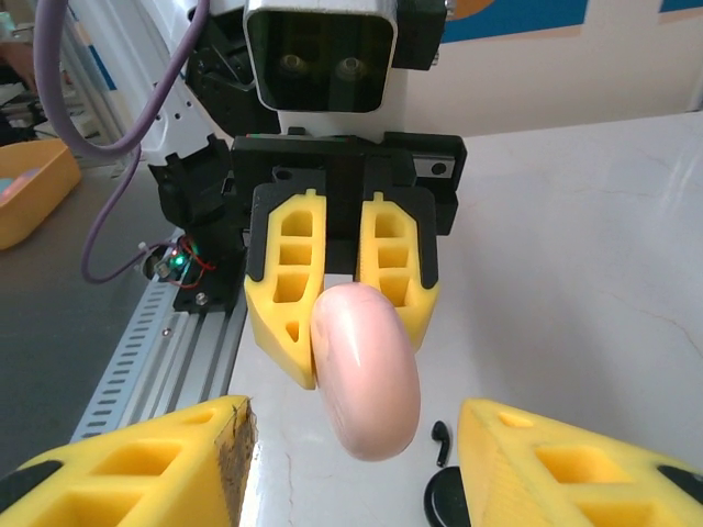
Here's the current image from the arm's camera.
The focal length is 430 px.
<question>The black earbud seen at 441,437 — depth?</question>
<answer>13 inches.</answer>
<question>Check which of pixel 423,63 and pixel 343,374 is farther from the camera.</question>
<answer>Pixel 423,63.</answer>
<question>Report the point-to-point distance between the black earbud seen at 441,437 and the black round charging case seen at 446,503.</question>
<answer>2 inches.</answer>
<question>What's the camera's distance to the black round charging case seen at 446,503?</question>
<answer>11 inches.</answer>
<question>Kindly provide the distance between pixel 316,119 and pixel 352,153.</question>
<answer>1 inch.</answer>
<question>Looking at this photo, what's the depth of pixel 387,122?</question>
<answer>7 inches.</answer>
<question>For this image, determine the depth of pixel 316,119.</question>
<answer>7 inches.</answer>
